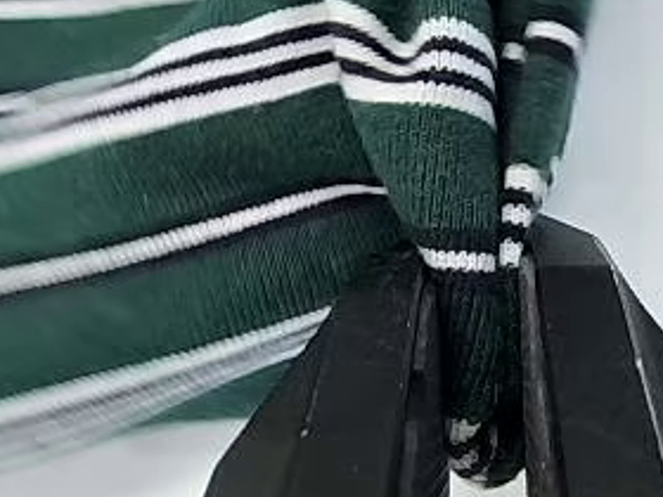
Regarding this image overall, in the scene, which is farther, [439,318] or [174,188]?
[174,188]

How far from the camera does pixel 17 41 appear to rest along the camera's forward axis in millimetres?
157

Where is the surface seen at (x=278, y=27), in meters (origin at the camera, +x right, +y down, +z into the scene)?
(-0.007, -0.031, 0.100)

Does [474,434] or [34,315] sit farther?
[34,315]

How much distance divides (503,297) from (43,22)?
0.406 feet

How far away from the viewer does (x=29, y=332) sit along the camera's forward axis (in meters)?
0.12

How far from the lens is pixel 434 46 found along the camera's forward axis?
0.275 ft

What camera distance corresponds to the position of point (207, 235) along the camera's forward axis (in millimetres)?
105

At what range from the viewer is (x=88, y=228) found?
0.11m

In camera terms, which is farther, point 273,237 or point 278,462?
point 273,237

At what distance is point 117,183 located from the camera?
0.11 meters

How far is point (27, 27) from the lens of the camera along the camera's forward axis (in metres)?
0.16

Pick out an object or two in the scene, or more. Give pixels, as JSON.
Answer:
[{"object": "T-shirt", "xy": [131, 81]}]

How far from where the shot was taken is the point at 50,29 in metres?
0.16

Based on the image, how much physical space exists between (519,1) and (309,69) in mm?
30

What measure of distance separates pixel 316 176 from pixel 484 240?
0.096 ft

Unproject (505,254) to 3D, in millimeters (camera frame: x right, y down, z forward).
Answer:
(20, 1, 79)

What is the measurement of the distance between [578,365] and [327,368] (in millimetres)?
24
